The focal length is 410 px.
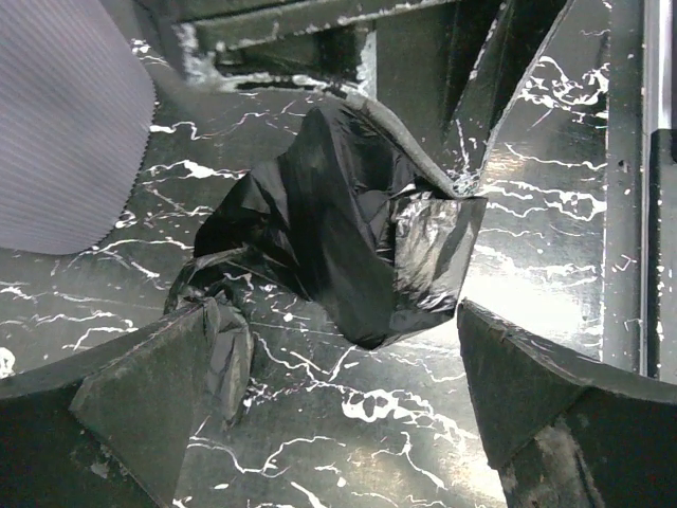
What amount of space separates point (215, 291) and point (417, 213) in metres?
0.25

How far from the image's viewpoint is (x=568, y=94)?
0.37 m

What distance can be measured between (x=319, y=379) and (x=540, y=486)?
0.840 feet

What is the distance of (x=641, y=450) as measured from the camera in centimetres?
6.1

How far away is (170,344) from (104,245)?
30.3 cm

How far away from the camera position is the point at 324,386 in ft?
1.10

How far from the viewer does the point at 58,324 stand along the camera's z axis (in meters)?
0.35

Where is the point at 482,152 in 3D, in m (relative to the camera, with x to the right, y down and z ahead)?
(0.051, -0.037, 0.146)

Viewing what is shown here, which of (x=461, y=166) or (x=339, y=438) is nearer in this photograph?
(x=461, y=166)

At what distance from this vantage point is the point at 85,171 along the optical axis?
30.4 centimetres

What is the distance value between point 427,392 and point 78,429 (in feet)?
0.96

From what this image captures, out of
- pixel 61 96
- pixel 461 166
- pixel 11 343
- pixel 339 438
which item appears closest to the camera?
pixel 461 166

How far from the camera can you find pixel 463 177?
149 millimetres

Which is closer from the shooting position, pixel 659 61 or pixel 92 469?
pixel 92 469

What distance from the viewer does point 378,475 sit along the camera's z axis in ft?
1.06

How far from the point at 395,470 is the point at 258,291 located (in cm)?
18.1

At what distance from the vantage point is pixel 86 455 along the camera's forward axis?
76 millimetres

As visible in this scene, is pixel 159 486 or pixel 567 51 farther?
pixel 567 51

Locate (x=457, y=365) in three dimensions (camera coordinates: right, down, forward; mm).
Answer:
(95, 87, 334)

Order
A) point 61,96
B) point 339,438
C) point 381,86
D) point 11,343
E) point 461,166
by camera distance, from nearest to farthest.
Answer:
point 381,86, point 461,166, point 61,96, point 339,438, point 11,343

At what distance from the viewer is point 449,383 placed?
0.33 metres

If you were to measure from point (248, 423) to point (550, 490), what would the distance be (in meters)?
0.29

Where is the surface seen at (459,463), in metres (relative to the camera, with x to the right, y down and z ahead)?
(0.094, 0.161, 0.322)
